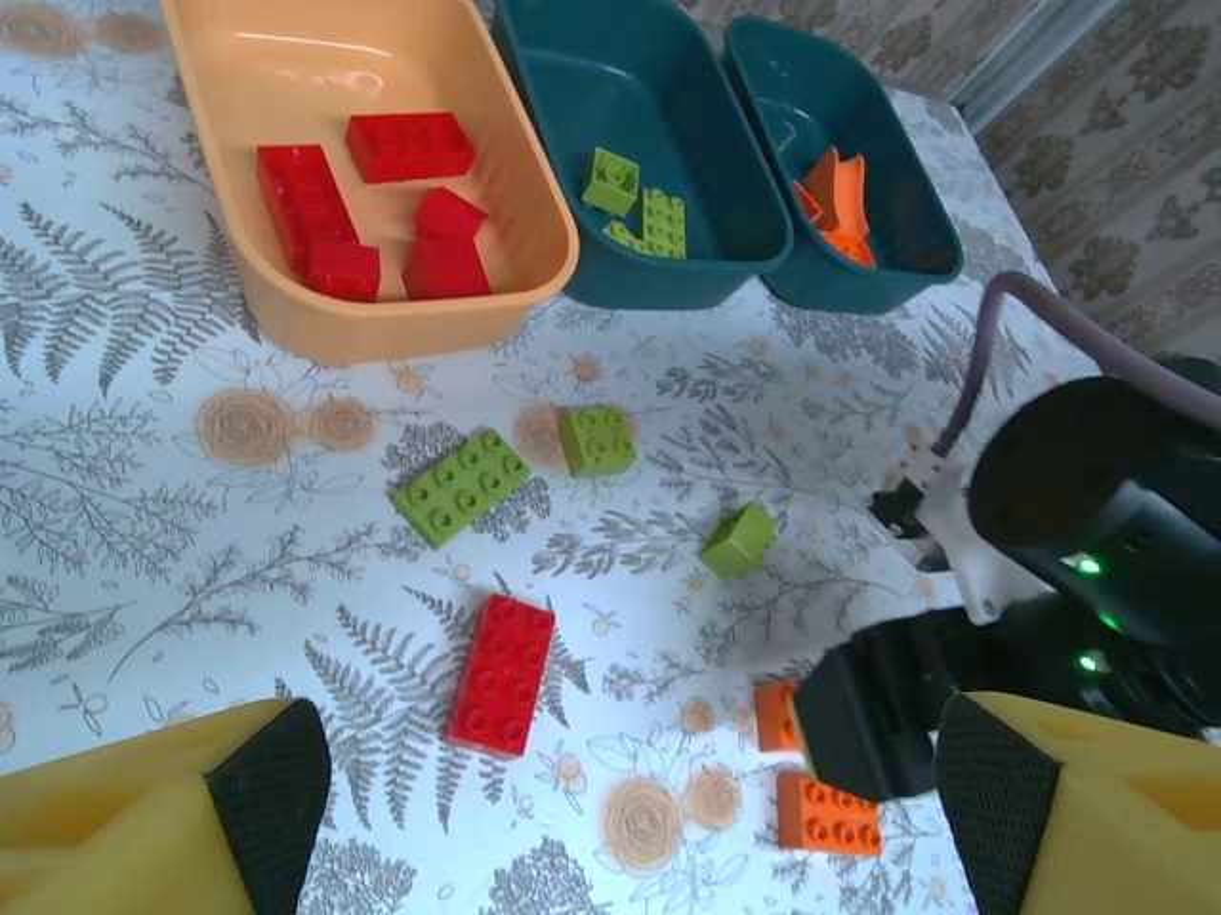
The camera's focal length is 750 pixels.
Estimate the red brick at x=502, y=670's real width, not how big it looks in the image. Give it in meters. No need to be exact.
About 0.03 meters

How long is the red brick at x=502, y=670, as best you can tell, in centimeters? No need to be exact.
About 6 centimeters

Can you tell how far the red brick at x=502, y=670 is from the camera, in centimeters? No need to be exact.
About 32 centimeters

